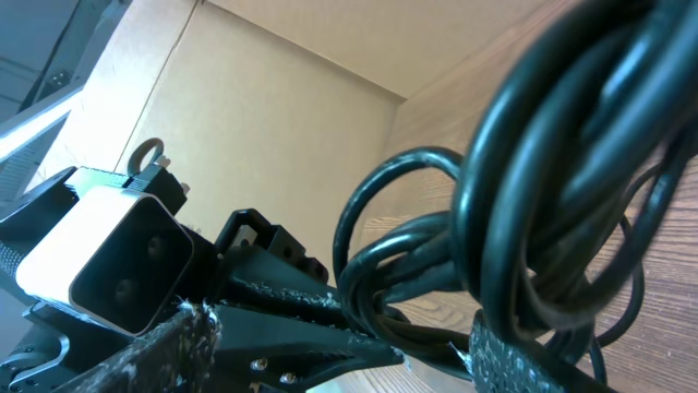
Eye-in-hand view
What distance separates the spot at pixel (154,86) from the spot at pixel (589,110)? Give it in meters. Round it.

Roughly 1.05 meters in a straight line.

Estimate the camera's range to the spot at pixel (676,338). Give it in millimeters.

I'd say 290 millimeters.

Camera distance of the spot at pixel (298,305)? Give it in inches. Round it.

The spot at pixel (298,305) sits about 6 inches away.

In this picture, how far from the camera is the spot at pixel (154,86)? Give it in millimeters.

Looks like 916 millimeters.

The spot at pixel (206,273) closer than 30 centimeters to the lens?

yes

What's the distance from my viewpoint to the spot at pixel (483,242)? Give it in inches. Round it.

Its depth is about 3 inches.

